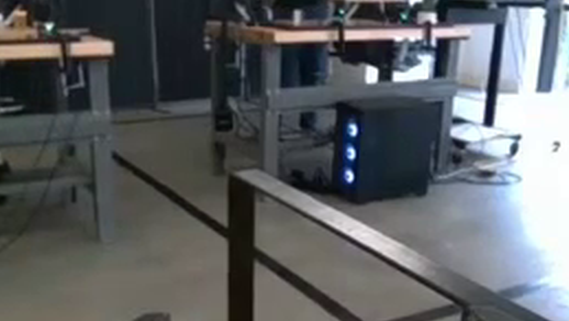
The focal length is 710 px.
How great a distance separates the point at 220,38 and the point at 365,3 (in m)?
0.685

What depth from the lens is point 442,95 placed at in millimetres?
3402

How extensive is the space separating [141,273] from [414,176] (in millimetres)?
1397

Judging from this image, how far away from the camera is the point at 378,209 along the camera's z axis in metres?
3.191

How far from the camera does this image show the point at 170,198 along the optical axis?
11.211 ft

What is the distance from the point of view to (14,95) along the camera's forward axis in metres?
2.642

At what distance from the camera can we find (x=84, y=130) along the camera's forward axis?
2.535 metres

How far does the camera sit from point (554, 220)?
10.153 ft

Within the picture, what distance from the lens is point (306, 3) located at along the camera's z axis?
10.439 ft

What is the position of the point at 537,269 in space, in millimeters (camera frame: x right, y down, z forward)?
(909, 397, 2592)

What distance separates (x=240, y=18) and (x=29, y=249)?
4.319 ft

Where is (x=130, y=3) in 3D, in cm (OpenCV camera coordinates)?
(-84.4, -84.9, 391.4)

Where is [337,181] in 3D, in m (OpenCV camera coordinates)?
(0.237, 0.102, 3.306)

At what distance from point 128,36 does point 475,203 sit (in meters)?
2.052

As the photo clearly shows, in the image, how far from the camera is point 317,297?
2.416 m

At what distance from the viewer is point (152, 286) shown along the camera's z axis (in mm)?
2480

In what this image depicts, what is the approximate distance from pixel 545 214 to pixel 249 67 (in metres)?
1.459
